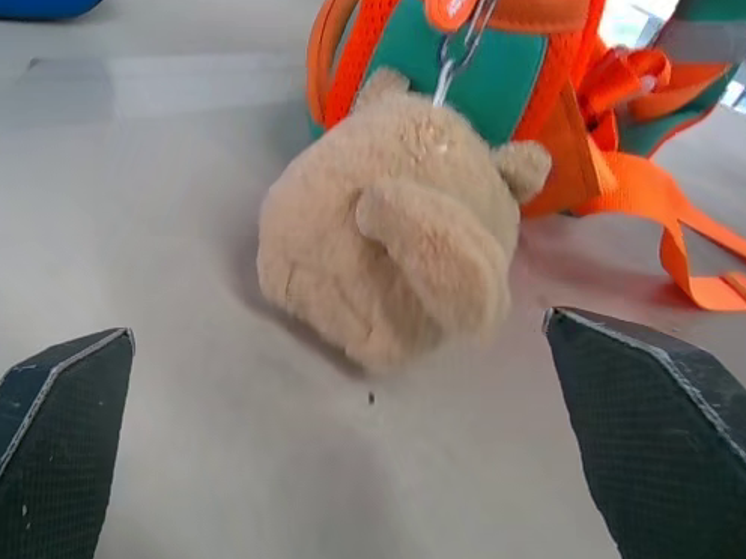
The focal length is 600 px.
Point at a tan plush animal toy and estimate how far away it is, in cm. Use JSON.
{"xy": [388, 224], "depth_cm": 14.7}
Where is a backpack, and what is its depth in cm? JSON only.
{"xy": [489, 29], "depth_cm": 17.6}
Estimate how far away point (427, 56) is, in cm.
18.0
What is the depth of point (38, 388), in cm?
7.1
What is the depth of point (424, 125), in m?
0.16
